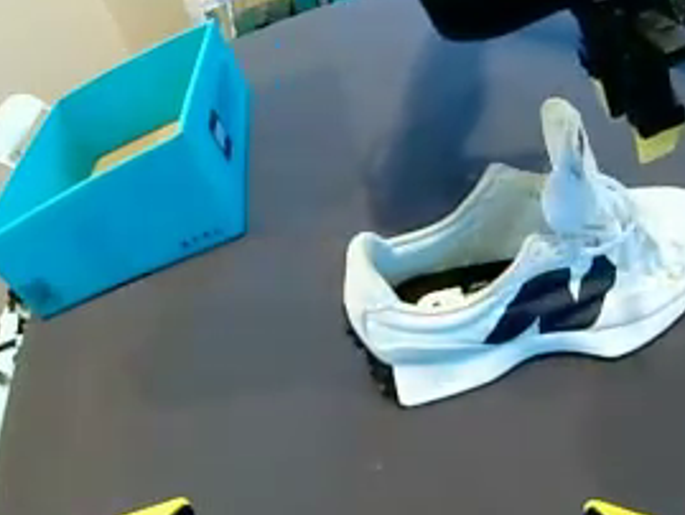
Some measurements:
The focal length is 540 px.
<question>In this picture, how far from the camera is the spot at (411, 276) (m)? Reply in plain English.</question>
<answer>The spot at (411, 276) sits 0.384 m from the camera.</answer>
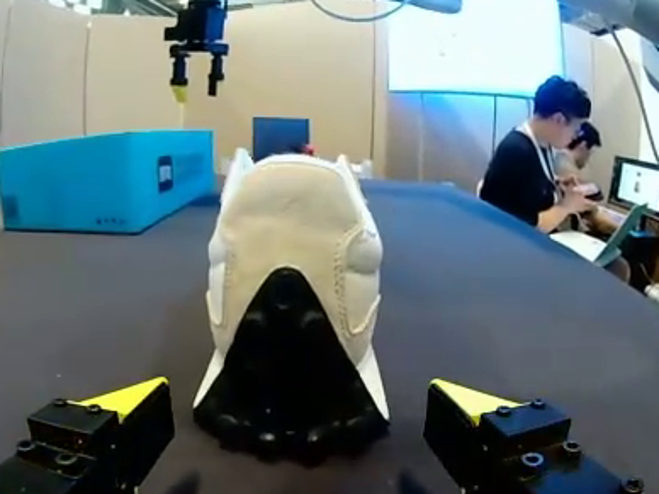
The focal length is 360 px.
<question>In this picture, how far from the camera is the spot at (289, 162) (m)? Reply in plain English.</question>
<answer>The spot at (289, 162) sits 0.124 m from the camera.</answer>
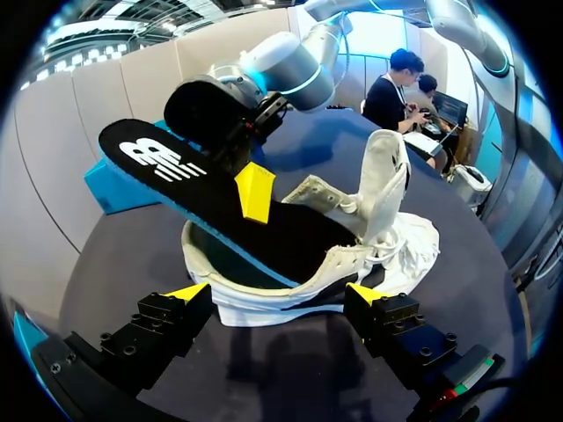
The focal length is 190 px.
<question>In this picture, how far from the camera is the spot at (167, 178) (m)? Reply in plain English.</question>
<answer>The spot at (167, 178) sits 0.092 m from the camera.</answer>
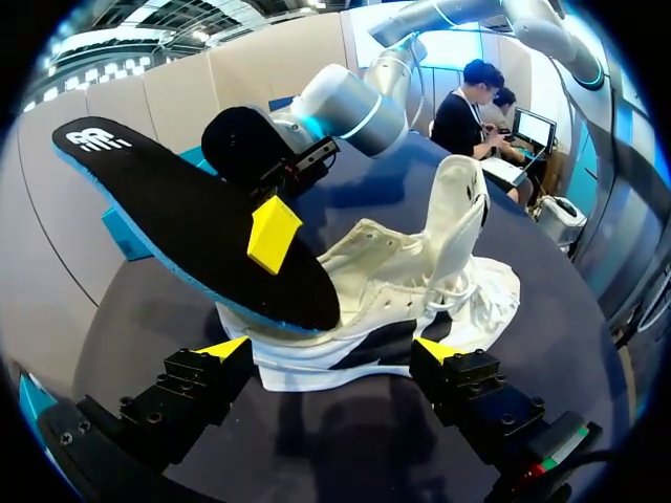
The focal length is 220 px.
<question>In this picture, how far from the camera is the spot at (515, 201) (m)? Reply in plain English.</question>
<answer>The spot at (515, 201) sits 0.374 m from the camera.</answer>
